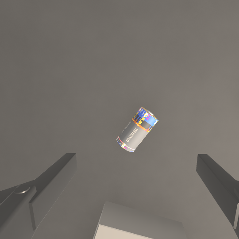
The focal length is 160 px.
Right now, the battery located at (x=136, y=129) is 3.3 inches from the gripper tips.
